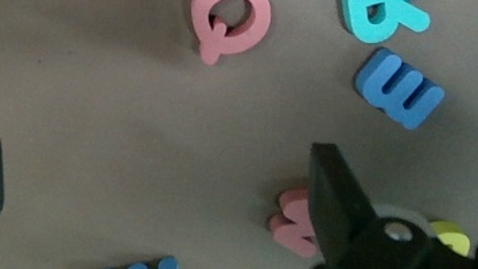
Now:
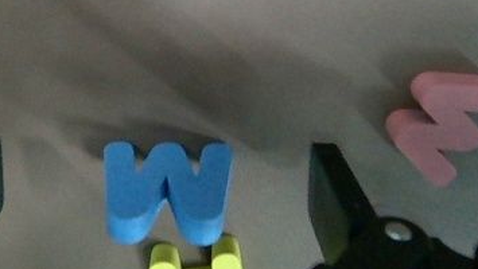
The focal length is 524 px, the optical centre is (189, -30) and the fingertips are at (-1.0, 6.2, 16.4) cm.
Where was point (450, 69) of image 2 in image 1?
[302, 187]
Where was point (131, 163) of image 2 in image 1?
out of view
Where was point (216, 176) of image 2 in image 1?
out of view
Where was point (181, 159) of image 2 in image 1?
out of view
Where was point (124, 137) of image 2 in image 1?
[108, 266]
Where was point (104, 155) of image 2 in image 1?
out of view
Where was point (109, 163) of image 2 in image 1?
out of view
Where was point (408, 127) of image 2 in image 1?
[282, 225]
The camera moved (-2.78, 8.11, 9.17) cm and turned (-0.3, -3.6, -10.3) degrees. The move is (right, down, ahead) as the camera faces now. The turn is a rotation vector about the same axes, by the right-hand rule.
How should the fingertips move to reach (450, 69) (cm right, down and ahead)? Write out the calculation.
Match in image 1: (302, 187)
Lens distortion: small
Without the rotation = (302, 187) rotated by (0.3, 3.6, 10.3) degrees = (295, 207)
Parallax in x = 295 - 450 = -155 px
Pixels from centre = 295 - 189 = 106 px
Depth = (focal length × move right - pixels from centre × move ahead) / parallax = (524 × (-2.78) - 106 × 9.17) / (-155) = (-1456.72 - 972.02) / (-155) = -2428.74 / (-155) = 15.7 cm
Right of the camera = (x - centre x) × depth / focal length = (450 - 189) × 15.7 / 524 = 7.8 cm
Down from the camera = (y - centre y) × depth / focal length = (69 - (-30)) × 15.7 / 524 = 3.0 cm
From the fingertips = (right, down, depth) - fingertips = (7.8, 3.0, 15.7) - (-1.0, 6.2, 16.4) = (8.8, -3.2, -0.7) cm
Between the fingers? no
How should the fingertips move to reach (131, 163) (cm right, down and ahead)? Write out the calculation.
Match in image 1: out of view, so can't triangulate
Depth ≈ 15.0 cm
Right of the camera = (x - centre x) × depth / focal length = (131 - 189) × 15.0 / 524 = -1.7 cm
Down from the camera = (y - centre y) × depth / focal length = (163 - (-30)) × 15.0 / 524 = 5.5 cm
From the fingertips = (right, down, depth) - fingertips = (-1.7, 5.5, 15.0) - (-1.0, 6.2, 16.4) = (-0.7, -0.7, -1.4) cm
Between the fingers? yes
